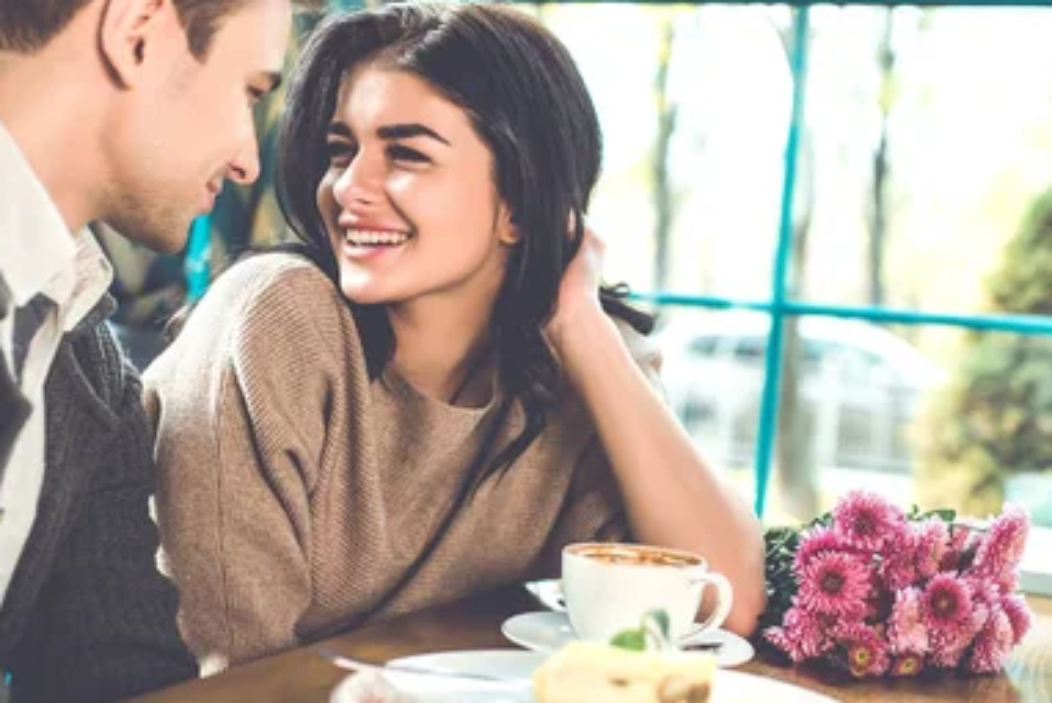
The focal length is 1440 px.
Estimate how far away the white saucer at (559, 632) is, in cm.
119.2
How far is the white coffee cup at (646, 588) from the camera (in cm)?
108.9
